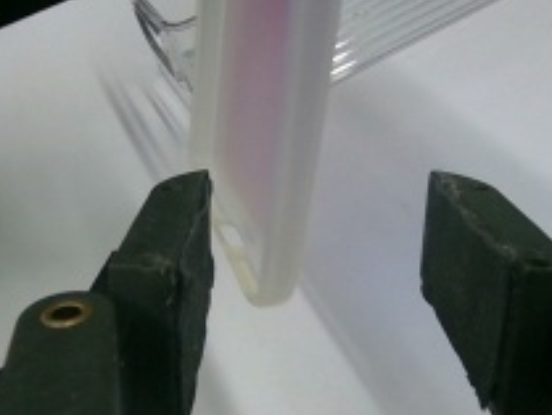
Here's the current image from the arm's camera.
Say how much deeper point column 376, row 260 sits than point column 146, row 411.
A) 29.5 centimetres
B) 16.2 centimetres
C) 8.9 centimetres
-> B
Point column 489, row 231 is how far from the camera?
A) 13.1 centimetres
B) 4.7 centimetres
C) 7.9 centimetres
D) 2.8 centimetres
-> C
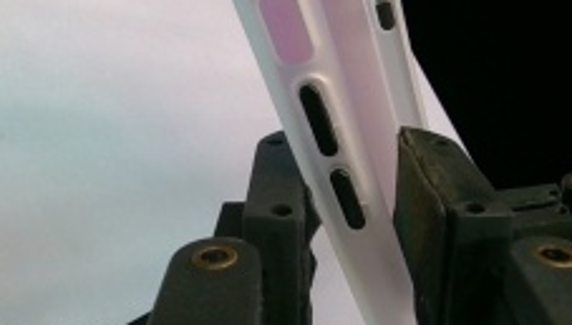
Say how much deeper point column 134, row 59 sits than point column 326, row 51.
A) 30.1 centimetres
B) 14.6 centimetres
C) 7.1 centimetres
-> B
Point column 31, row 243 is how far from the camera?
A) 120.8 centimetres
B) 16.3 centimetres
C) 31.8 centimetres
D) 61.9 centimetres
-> B
